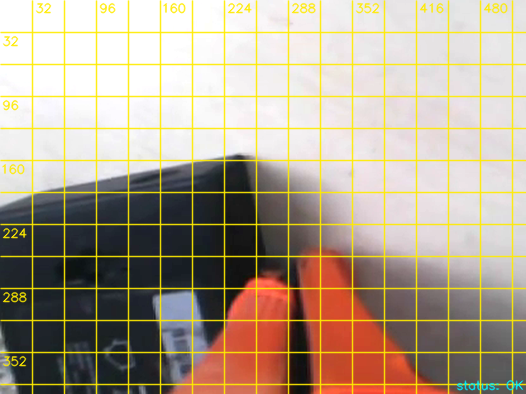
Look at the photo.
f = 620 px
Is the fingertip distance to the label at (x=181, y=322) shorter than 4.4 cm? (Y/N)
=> Y
